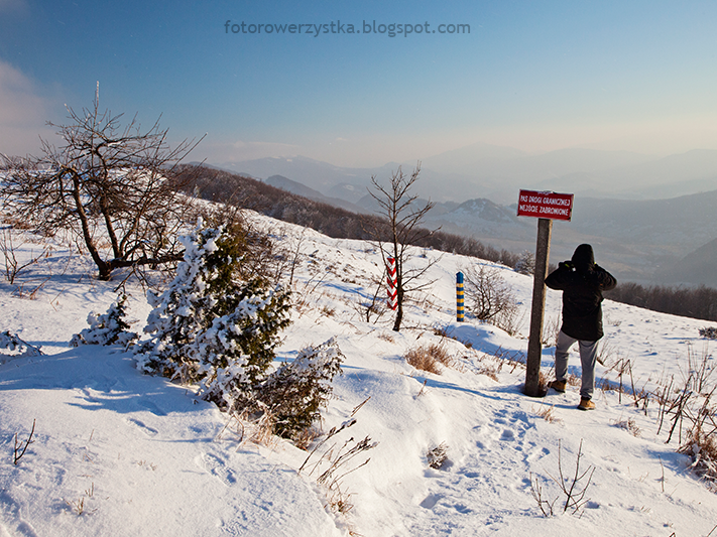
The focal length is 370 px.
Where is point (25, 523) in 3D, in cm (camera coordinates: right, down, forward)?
(-129, 99, 137)

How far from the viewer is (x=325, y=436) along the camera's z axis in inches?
109

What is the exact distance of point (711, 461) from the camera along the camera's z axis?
3358mm

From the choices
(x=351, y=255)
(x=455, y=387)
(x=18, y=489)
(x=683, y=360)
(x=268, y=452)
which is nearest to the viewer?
(x=18, y=489)

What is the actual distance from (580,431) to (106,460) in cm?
410

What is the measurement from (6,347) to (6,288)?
8.53 ft

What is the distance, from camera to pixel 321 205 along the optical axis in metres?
54.9

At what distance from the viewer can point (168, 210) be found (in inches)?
221

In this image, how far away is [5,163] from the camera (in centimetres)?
504

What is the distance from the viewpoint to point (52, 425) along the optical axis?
1884 millimetres

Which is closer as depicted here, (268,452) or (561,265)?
(268,452)

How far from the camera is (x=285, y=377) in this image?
266 centimetres

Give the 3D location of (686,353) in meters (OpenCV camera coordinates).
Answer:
(9.76, 2.53, 11.54)

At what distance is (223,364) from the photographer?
241 centimetres

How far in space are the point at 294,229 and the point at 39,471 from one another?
902 inches

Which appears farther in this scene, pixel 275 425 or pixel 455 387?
pixel 455 387

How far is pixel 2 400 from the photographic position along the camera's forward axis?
202 cm

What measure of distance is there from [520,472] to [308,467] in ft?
5.97

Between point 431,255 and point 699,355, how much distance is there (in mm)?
17837

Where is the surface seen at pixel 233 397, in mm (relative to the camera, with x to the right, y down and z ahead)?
(-813, 836, 2357)

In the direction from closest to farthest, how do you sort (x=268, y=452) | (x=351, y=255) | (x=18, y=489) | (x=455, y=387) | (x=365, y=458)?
(x=18, y=489)
(x=268, y=452)
(x=365, y=458)
(x=455, y=387)
(x=351, y=255)

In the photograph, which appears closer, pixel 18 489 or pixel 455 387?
pixel 18 489

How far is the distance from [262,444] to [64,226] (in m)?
5.27
